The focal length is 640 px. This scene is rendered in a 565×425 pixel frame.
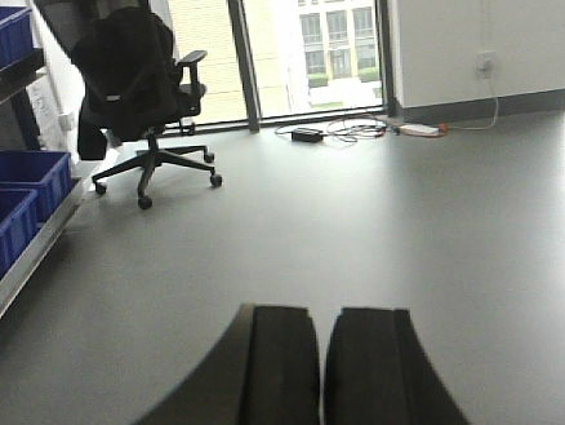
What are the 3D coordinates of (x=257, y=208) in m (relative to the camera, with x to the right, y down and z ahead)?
(-0.107, -0.017, 2.738)

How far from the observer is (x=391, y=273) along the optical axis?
82.56 inches

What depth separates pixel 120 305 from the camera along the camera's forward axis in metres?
2.142

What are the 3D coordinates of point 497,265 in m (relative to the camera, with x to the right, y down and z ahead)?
(0.698, 0.172, 2.059)

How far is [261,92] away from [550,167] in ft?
5.744

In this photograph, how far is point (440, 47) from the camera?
3.352 metres

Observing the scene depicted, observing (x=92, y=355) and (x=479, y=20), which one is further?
(x=479, y=20)

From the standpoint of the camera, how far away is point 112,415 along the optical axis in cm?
164.9

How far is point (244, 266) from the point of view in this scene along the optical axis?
89.78 inches

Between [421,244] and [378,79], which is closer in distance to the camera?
[421,244]

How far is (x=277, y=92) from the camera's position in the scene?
12.437 ft

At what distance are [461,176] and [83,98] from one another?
5.741ft

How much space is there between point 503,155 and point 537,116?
1.924 feet

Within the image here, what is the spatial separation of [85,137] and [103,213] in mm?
436

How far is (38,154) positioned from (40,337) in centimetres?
78.4

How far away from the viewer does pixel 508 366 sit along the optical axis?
5.289ft

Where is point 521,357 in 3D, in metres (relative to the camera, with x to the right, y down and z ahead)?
(0.617, 0.373, 1.637)

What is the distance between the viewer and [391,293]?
6.525ft

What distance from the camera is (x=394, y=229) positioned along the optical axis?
2.383 m

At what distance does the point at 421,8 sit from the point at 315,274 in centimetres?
180.4

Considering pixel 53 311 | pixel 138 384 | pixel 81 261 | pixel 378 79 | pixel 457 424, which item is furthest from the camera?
pixel 378 79

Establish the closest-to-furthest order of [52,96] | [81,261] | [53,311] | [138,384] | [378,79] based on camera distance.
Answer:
[138,384], [53,311], [81,261], [52,96], [378,79]

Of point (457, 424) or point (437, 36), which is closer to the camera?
point (457, 424)
